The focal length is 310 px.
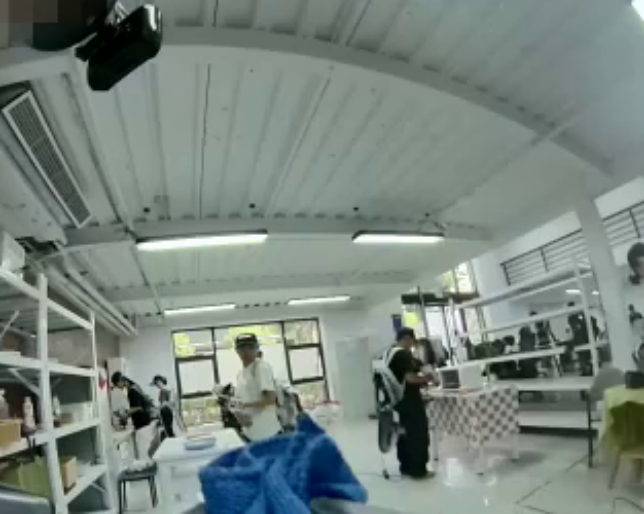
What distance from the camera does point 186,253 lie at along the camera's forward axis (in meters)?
3.83

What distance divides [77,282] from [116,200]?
4.368ft

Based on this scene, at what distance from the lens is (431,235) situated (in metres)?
3.88

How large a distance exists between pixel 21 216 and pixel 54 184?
464 mm

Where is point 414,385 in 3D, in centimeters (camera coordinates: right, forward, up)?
(95.0, 289.6, -120.8)

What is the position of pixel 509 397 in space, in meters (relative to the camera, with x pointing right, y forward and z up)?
(1.967, 2.828, -1.292)

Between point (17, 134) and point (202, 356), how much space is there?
4212 mm

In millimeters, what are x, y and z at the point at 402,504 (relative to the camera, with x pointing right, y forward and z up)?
(783, 2093, -1992)

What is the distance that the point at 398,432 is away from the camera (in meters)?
2.84

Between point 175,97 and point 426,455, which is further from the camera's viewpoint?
point 426,455

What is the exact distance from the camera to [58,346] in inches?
89.57

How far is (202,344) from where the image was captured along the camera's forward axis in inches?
188.03

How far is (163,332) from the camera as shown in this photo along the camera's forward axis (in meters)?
4.63

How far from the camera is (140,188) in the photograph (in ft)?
8.21

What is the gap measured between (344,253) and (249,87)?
3.21 meters

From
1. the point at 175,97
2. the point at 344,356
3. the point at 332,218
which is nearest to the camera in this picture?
the point at 175,97

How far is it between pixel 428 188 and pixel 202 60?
8.709 ft

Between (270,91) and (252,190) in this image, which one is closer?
(270,91)

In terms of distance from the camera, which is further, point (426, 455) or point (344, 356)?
point (344, 356)

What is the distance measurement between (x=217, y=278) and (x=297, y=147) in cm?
291.8

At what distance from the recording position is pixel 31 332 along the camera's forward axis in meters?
2.07

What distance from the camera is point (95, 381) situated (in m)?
2.17

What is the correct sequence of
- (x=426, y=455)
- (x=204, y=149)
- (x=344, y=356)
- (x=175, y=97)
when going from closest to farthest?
(x=175, y=97), (x=204, y=149), (x=426, y=455), (x=344, y=356)
